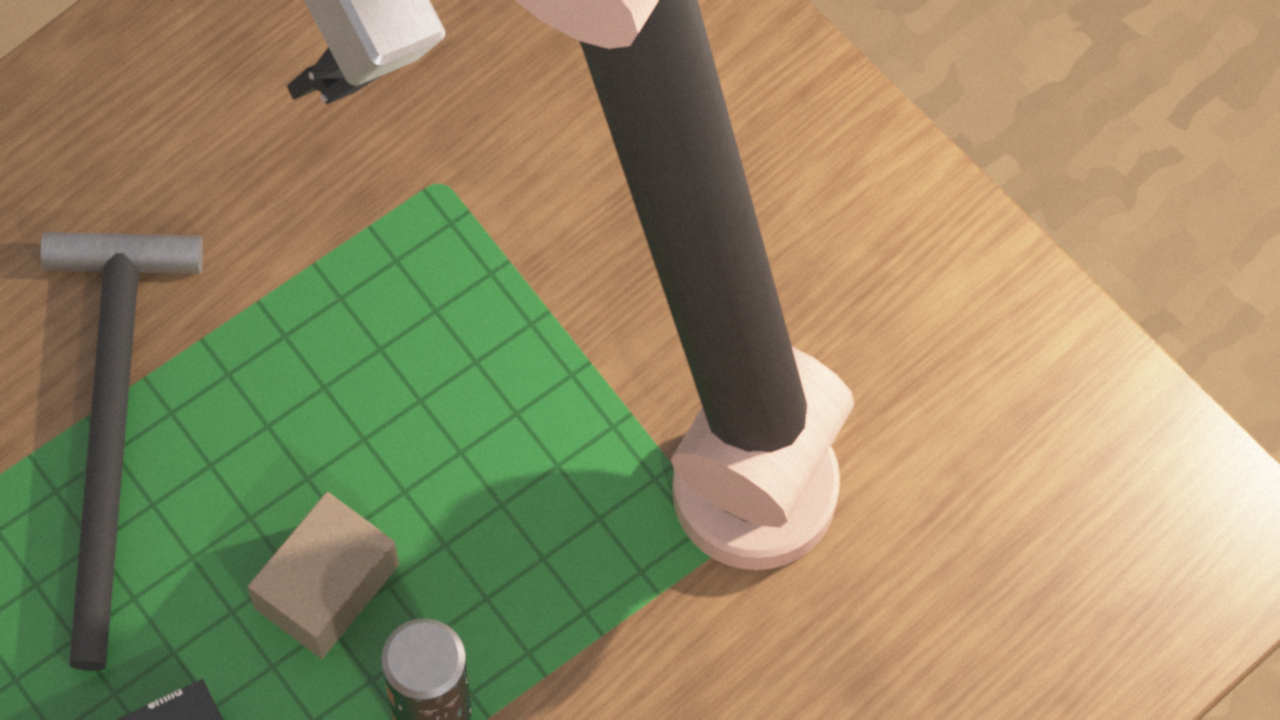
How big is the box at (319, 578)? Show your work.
Real size ≈ 9.1 cm
Edge pixels: (280, 627), (367, 521)
Size in the image = √((367 − 280)² + (627 − 521)²) = 137 px
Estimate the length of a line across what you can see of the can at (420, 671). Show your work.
Real size ≈ 5.2 cm
Edge pixels: (384, 676), (466, 666)
Size in the image = √((466 − 384)² + (676 − 666)²) = 83 px
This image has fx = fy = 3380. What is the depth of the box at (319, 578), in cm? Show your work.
Distance = focal length × real size ÷ size in the image = 3380 × 9.1 ÷ 137 = 224.5 cm
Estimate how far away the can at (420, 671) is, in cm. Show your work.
Distance = focal length × real size ÷ size in the image = 3380 × 5.2 ÷ 83 = 211.8 cm
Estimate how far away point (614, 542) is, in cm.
231.3
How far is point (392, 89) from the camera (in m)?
2.434
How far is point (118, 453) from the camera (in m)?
2.310
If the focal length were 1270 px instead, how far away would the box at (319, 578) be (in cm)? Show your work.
Distance = focal length × real size ÷ size in the image = 1270 × 9.1 ÷ 137 = 84.4 cm
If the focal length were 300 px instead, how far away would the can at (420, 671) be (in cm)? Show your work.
Distance = focal length × real size ÷ size in the image = 300 × 5.2 ÷ 83 = 18.8 cm
